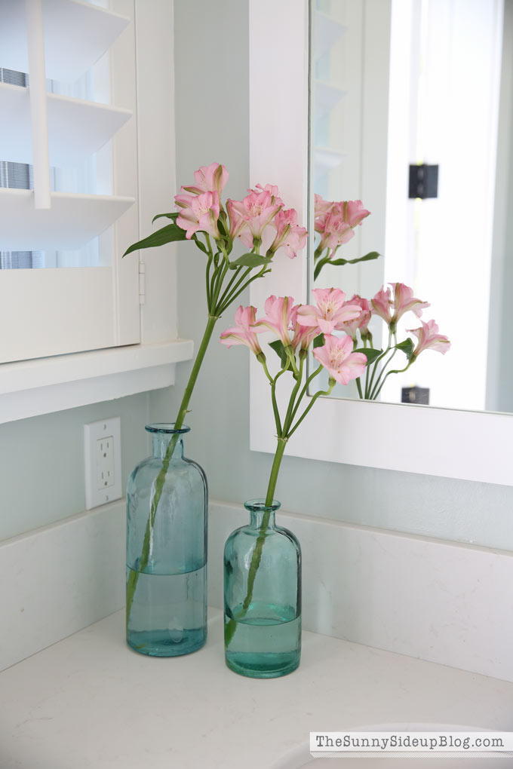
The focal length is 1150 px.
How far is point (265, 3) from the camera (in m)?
1.35
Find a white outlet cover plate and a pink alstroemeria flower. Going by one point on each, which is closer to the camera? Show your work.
White outlet cover plate: at (91, 459), depth ~ 142.1 cm
Pink alstroemeria flower: at (327, 310), depth ~ 124.1 cm
Compare the depths: 124.1 < 142.1
Closer to the camera: pink alstroemeria flower
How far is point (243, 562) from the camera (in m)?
1.29
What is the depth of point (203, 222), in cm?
126.4
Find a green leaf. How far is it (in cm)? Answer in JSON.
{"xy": [159, 238], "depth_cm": 130.6}
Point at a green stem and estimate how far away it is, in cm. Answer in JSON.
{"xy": [165, 467], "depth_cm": 132.8}
